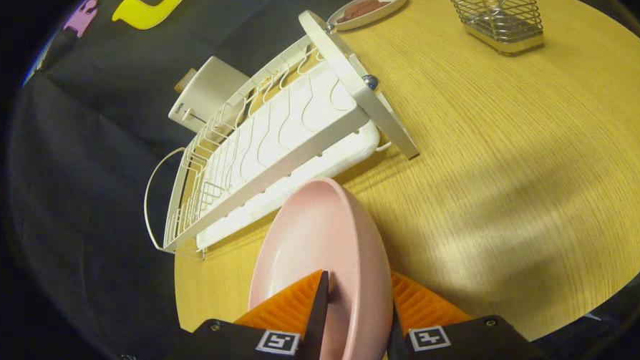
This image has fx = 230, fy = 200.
**Question:** How far is the surface at (459, 282) from where the picture was taken? Measure in inches.
**Answer:** 4.3

**Question:** What is the distance between the camera and the wooden table @ (517, 149)? Measure in inches.
**Answer:** 4.6

**Question:** Pick the nearer of the white box @ (205, 96) and the surface at (429, 233).
**Answer:** surface at (429, 233)

**Question:** Which one is more in the foreground, the surface at (505, 60) or the surface at (259, 97)?
**Answer:** surface at (505, 60)

**Question:** Find the distance between the surface at (474, 194) and the camera. Measure in inches.
**Answer:** 5.0

